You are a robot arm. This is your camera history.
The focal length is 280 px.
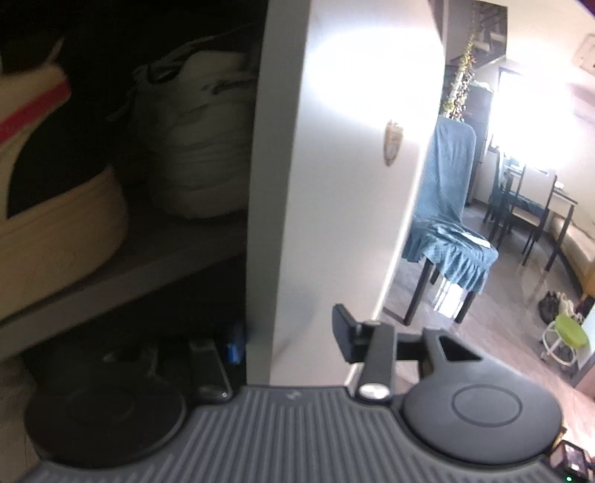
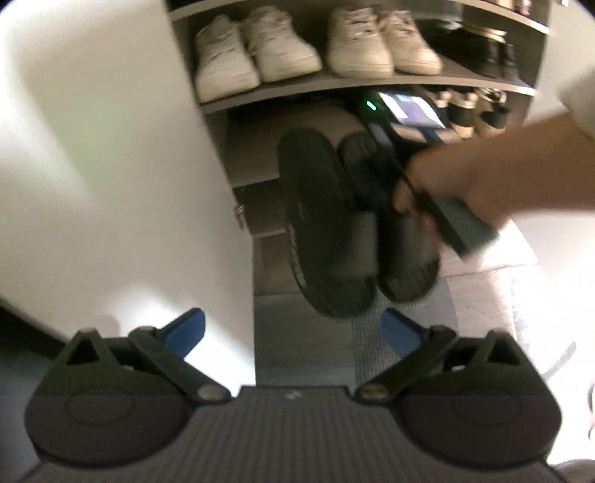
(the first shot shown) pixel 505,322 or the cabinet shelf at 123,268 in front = The cabinet shelf at 123,268.
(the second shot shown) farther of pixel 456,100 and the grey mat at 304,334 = The grey mat at 304,334.
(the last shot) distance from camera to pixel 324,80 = 39.0 cm.
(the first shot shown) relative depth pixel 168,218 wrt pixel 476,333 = -93.2 cm.
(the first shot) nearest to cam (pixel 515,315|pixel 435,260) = Pixel 435,260.
